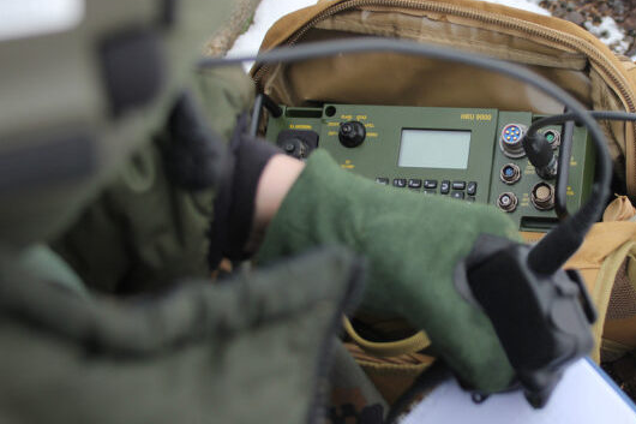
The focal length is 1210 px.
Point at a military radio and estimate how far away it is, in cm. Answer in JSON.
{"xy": [448, 154], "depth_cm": 100.4}
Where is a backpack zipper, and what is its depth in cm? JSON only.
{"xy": [498, 21], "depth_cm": 98.3}
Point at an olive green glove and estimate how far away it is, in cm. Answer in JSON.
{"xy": [400, 256], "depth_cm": 76.6}
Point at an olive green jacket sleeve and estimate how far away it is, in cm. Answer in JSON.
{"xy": [153, 207], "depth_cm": 72.8}
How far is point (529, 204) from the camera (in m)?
0.97
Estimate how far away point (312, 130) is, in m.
1.04
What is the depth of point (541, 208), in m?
0.96
